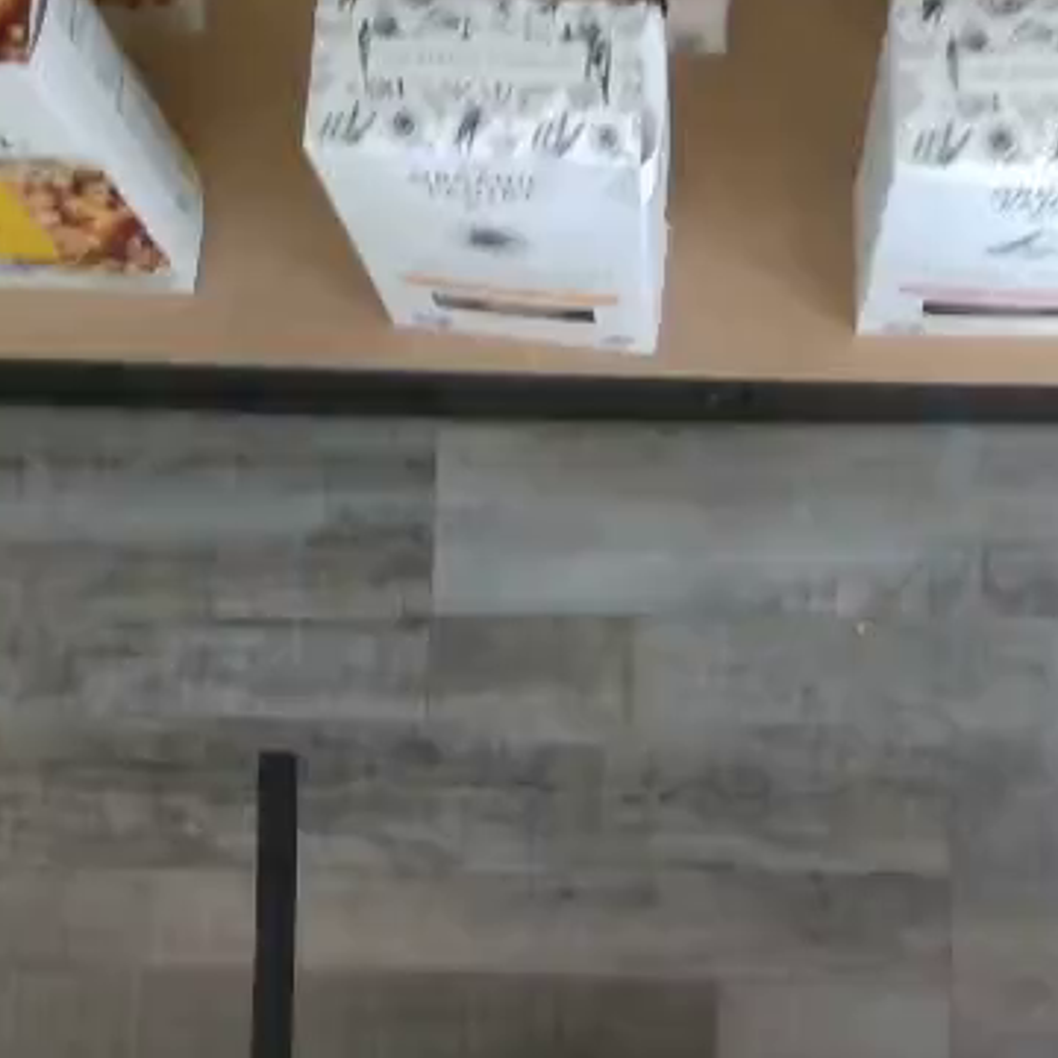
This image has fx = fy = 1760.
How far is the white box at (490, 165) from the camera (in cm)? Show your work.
Actual size ≈ 12.8 cm
Edges: (306, 151), (666, 179)
Size in the image = √((666 - 306)² + (179 - 151)²) = 361 px
Depth = focal length · actual size / size in the image = 1760 · 12.8 / 361 = 62.4 cm
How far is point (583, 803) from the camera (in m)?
0.832
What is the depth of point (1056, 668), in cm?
83.1
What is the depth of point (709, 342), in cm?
79.1
